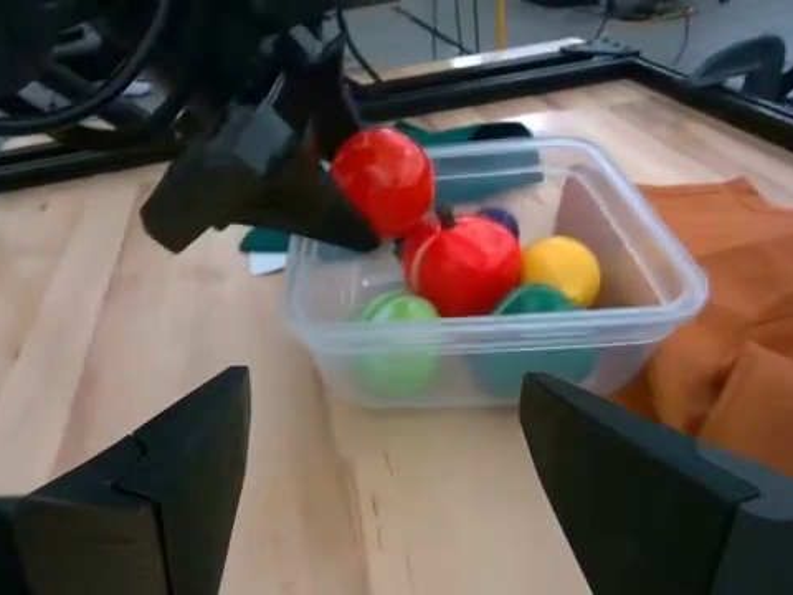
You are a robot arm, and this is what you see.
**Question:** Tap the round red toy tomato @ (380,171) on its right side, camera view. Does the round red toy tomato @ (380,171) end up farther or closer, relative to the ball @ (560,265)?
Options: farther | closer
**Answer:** farther

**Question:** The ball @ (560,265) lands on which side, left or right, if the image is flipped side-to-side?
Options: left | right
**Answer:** left

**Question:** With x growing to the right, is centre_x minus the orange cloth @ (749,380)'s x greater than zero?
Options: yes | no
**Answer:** no

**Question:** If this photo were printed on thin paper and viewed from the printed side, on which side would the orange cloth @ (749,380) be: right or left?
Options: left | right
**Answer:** right

